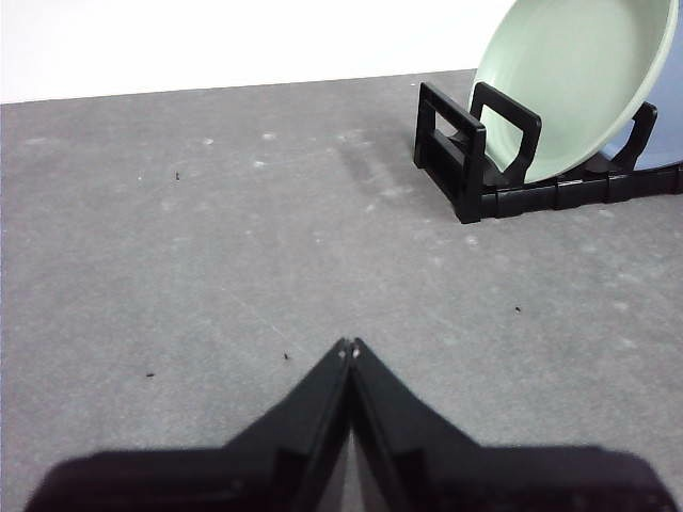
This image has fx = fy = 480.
**Question:** Where along the depth axis is pixel x=142, y=340, counting from the camera? Report lengths in millimetres.
**Answer:** 281 mm

**Question:** How much farther into the scene does pixel x=253, y=200 lie than pixel x=624, y=251? Report lengths in millimetres.
**Answer:** 63 mm

**Question:** Between pixel x=24, y=118 and pixel x=85, y=320, how far is it? Report lengths in millimetres.
**Answer:** 403 mm

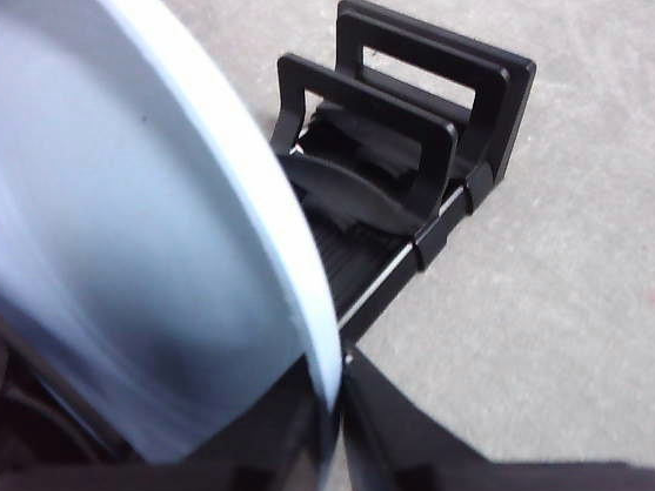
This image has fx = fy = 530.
**Question:** Where along the depth axis is pixel x=603, y=91, counting from the camera? Report lengths in millimetres.
**Answer:** 368 mm

**Question:** How much farther into the scene does pixel x=72, y=162 lie than pixel x=381, y=429? Report lengths in millimetres.
**Answer:** 57 mm

**Question:** Between pixel x=554, y=361 and pixel x=640, y=297, how far is it? Report lengths in millimetres.
**Answer:** 61 mm

